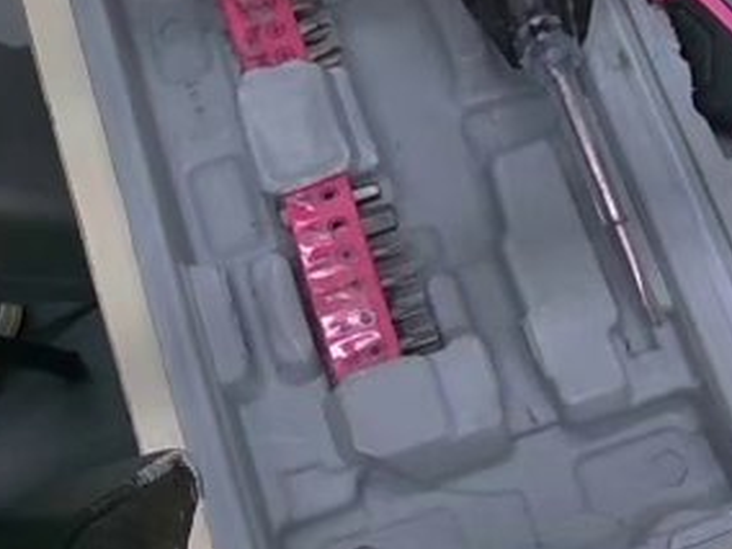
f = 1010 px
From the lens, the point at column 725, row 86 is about 23.8 cm away.
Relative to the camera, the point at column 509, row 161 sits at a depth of 24.0 cm.
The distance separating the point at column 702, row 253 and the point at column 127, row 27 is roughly 15.8 cm.
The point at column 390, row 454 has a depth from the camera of 21.8 cm.
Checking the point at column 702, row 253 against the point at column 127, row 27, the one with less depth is the point at column 702, row 253.
